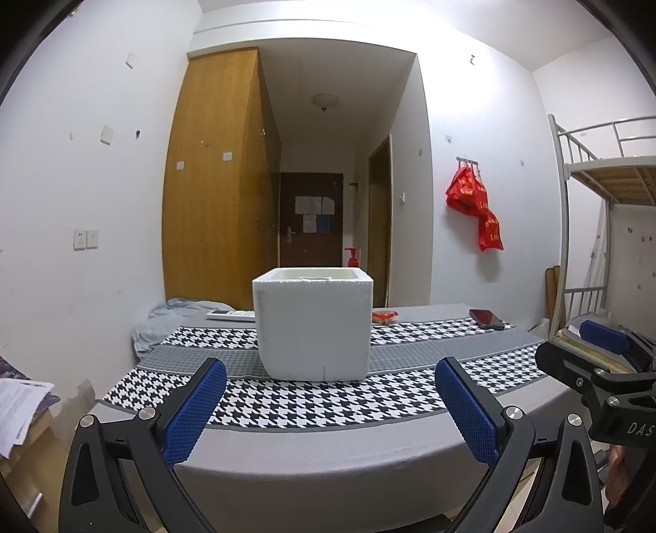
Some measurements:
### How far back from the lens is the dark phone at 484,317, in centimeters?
64 cm

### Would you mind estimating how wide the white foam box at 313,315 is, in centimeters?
17 cm

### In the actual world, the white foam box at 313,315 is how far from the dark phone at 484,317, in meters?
0.56 m

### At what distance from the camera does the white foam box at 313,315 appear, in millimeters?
357 mm

